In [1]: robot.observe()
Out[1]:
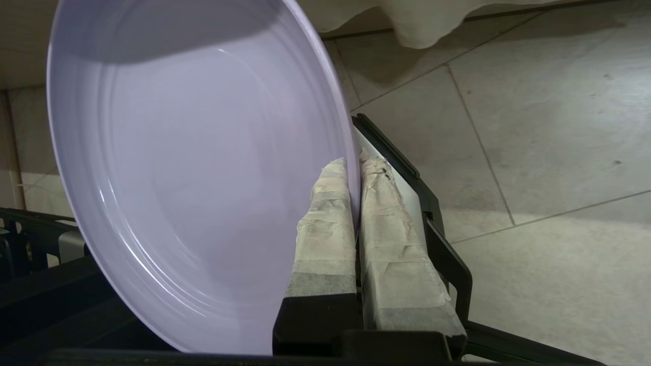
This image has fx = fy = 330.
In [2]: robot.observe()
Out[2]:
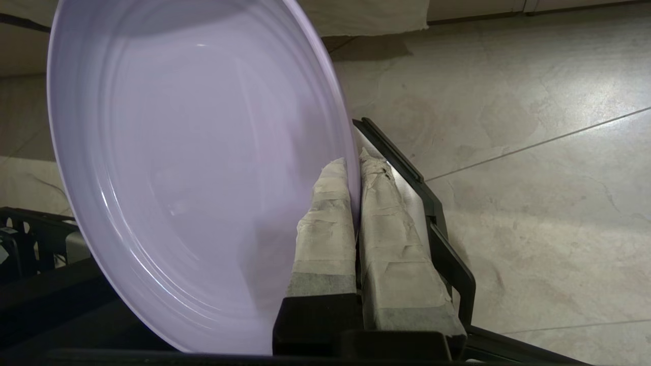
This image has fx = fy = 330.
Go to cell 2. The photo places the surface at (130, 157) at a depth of 204mm.
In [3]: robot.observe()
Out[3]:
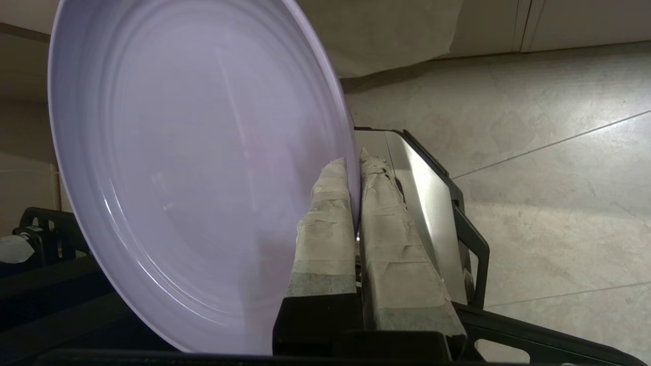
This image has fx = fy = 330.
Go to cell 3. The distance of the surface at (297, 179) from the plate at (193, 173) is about 70mm.
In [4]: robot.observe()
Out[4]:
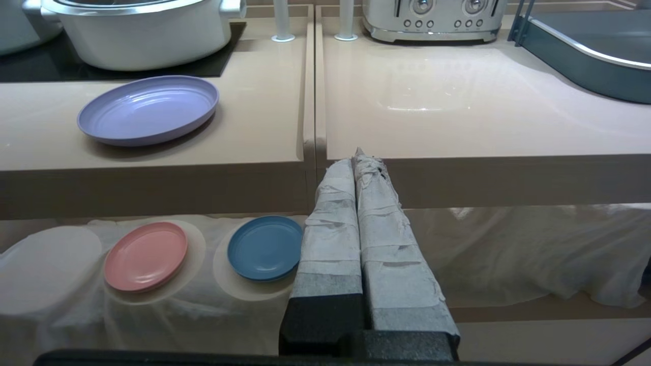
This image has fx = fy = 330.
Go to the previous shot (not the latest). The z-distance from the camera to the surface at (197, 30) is 161mm.
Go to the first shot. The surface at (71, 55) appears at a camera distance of 178mm.
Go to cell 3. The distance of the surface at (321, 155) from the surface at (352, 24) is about 448mm.
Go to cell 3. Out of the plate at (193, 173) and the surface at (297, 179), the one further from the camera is the plate at (193, 173).
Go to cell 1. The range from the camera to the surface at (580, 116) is 538mm.
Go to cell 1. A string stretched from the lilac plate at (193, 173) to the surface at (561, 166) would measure 602mm.
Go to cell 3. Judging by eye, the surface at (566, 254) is 726mm from the camera.
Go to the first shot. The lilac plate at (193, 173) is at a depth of 194mm.
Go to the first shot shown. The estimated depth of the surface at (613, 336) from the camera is 560mm.
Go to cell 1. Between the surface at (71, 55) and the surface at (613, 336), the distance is 807mm.
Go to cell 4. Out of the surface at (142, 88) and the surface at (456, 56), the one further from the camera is the surface at (456, 56).
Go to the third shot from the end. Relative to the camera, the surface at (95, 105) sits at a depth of 195mm.
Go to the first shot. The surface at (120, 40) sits 179mm from the camera.
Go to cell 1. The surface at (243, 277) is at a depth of 192mm.
